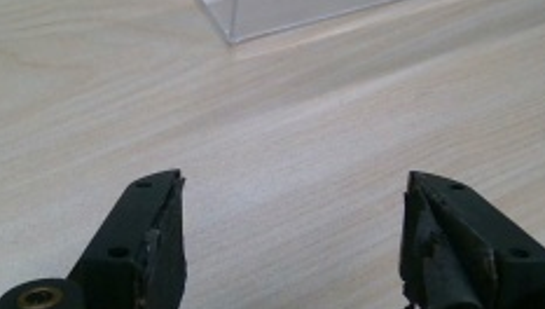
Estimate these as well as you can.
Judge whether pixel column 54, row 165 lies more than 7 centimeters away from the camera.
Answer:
Yes
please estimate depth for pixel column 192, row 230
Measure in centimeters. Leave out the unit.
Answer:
14.3
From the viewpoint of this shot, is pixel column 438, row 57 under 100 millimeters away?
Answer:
No
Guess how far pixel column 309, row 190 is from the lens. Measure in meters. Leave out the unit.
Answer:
0.157
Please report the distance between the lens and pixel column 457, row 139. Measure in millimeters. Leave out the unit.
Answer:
179
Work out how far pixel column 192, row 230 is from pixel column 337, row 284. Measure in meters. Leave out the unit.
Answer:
0.043
